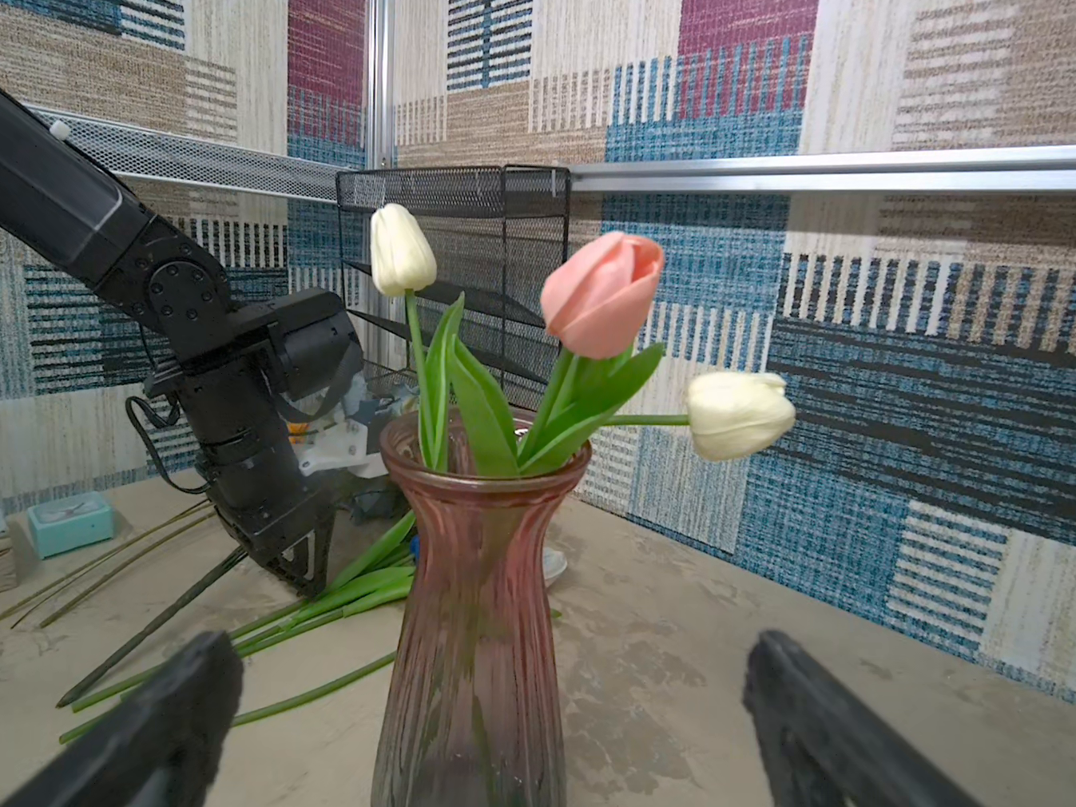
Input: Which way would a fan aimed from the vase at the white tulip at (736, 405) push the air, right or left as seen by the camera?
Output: right
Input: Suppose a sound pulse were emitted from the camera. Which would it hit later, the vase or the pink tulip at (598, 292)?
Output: the vase
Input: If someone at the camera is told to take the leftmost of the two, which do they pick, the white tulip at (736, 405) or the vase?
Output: the vase
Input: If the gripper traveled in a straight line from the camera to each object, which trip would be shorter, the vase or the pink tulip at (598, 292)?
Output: the pink tulip
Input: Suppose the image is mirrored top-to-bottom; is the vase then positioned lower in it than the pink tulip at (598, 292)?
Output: no
